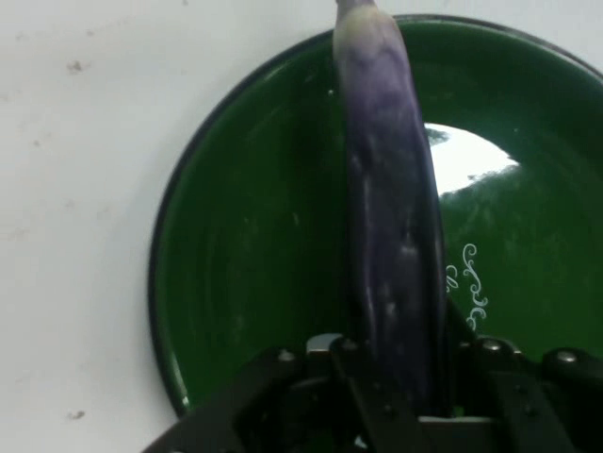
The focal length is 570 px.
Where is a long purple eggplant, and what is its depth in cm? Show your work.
Location: (388, 209)
Edge pixels: (350, 207), (438, 199)
Apparent size = √((438 - 350)² + (207 - 199)²) = 88 px
True size ≈ 2.5 cm
Depth = focal length · true size / apparent size = 570 · 2.5 / 88 = 16.2 cm
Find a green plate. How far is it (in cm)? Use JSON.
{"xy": [236, 283], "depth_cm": 25.4}
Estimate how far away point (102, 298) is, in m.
0.26
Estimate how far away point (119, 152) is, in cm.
27.7
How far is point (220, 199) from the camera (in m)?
0.26
